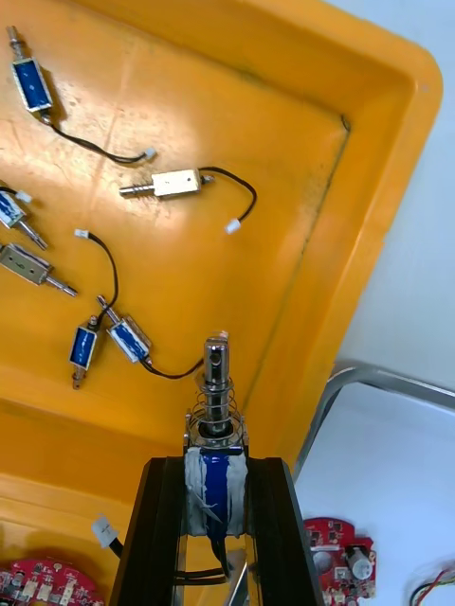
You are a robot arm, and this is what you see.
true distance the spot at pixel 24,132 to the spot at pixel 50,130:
17 millimetres.
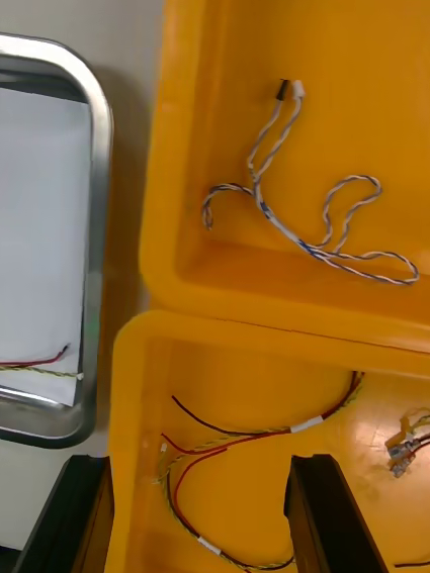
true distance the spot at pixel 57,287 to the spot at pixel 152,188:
130 millimetres.
